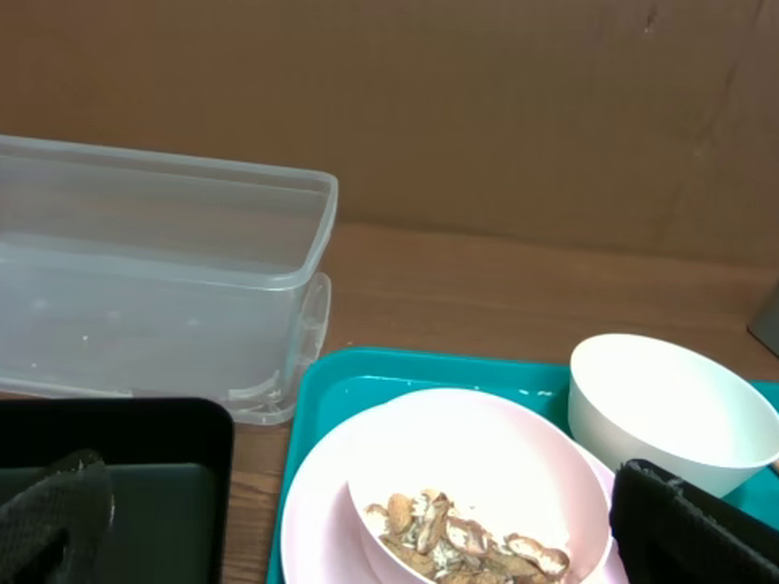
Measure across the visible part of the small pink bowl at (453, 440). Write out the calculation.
Physical size: about 12.6 cm
Edges: (349, 487), (599, 484)
Size in the image = sqrt((599 - 349)^2 + (487 - 484)^2) = 250 px
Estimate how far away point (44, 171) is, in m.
0.45
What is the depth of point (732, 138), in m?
0.56
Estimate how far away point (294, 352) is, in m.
0.35
